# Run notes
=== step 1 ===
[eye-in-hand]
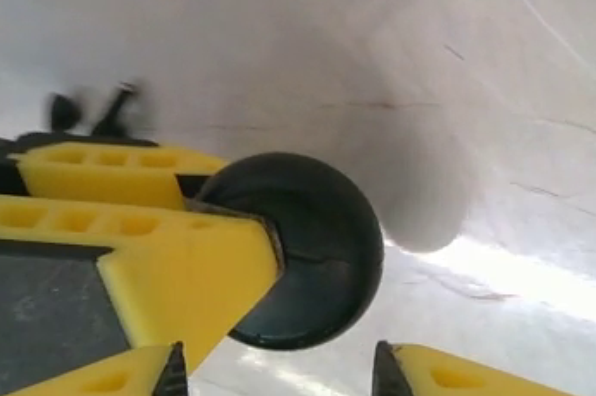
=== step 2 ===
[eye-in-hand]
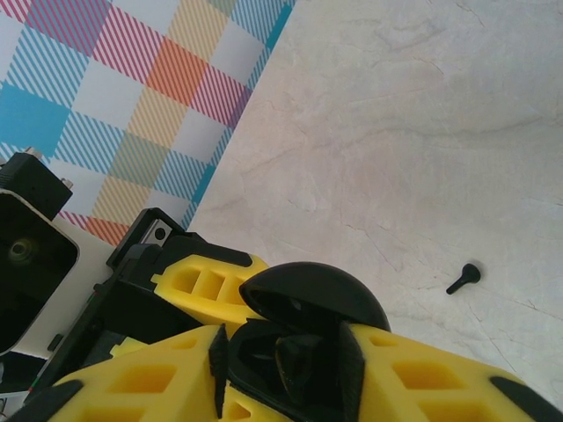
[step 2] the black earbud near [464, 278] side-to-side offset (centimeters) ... 15 to the right
